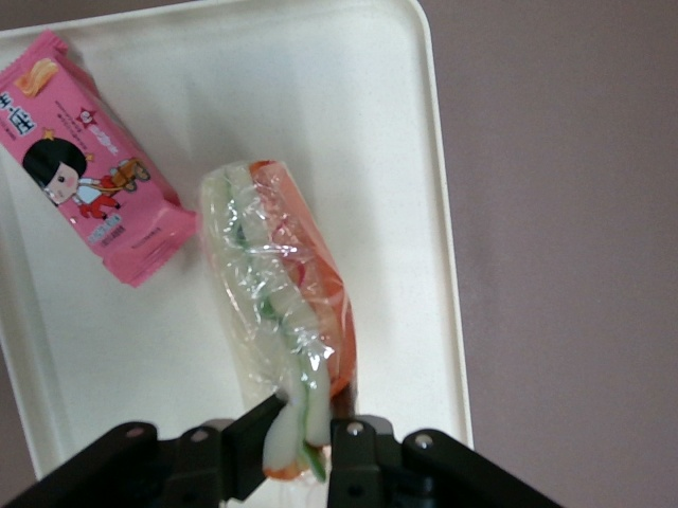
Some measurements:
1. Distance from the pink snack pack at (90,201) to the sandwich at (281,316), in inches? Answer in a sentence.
Taking depth into account, the sandwich at (281,316) and the pink snack pack at (90,201) are 5.1 in apart.
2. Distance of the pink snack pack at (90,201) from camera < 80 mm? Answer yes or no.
No.
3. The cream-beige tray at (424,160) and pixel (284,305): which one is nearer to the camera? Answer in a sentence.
The cream-beige tray at (424,160) and pixel (284,305) differ in depth, and the closer of them is pixel (284,305).
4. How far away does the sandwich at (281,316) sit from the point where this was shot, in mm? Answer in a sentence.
The sandwich at (281,316) lies at roughly 139 mm from the camera.
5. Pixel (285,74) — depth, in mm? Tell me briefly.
Pixel (285,74) appears at a camera distance of 226 mm.
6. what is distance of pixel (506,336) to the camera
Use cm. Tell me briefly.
Measured from the camera, pixel (506,336) is 24.7 cm away.
